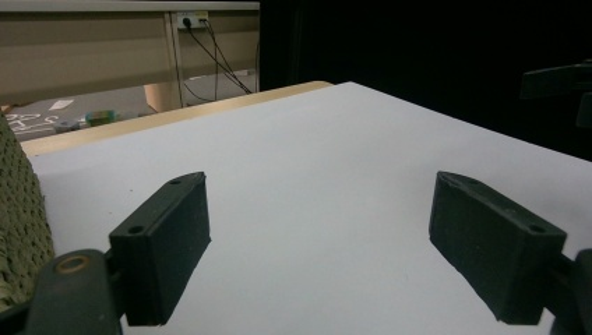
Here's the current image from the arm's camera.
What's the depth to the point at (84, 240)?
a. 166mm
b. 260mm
b
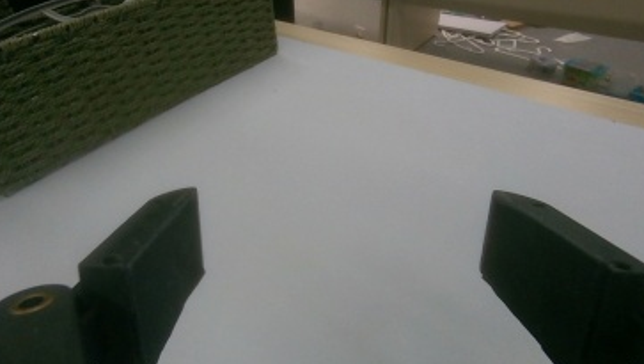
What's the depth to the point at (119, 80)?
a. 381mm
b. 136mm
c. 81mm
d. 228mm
a
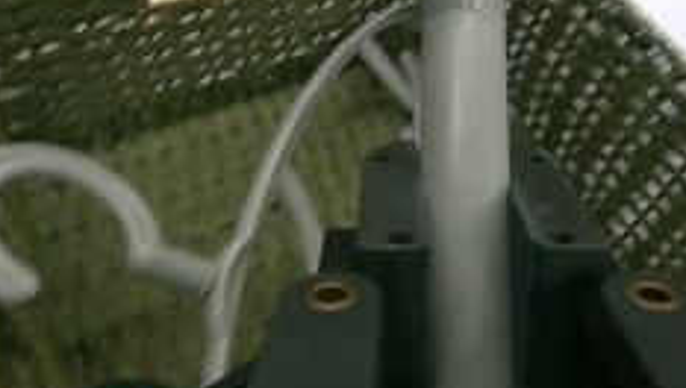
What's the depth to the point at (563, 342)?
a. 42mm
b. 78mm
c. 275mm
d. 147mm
b
